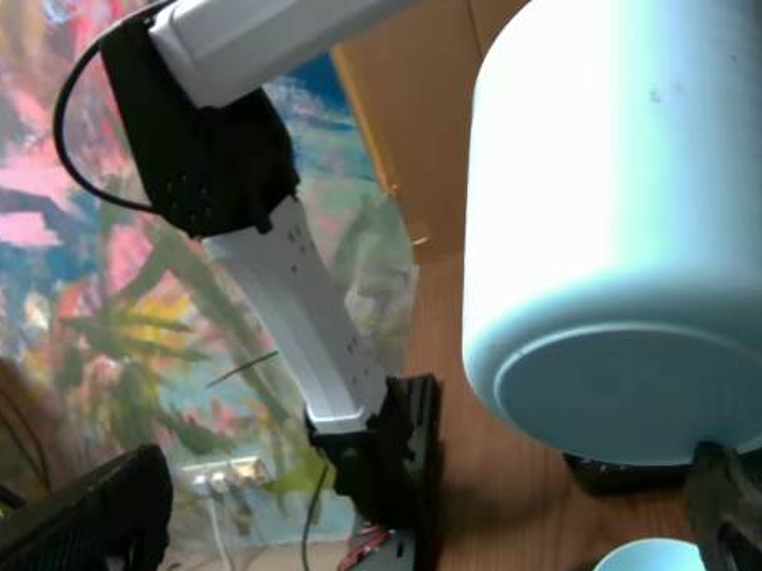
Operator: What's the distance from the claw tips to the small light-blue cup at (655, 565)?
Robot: 41.2 centimetres
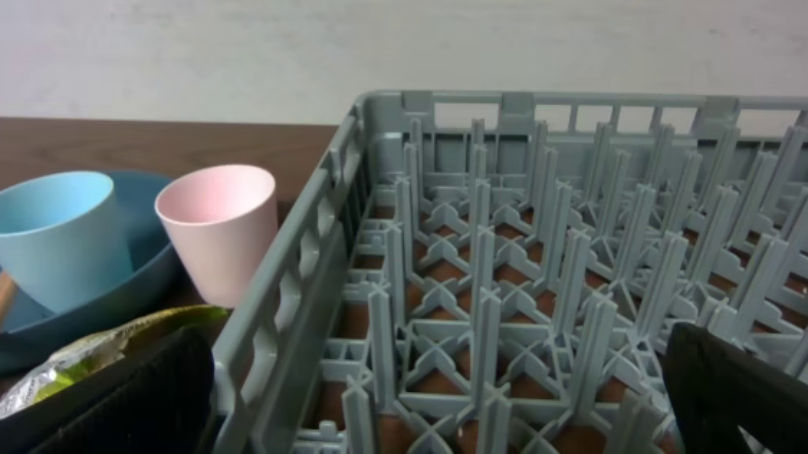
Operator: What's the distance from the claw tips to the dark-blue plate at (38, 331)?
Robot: 27.7 centimetres
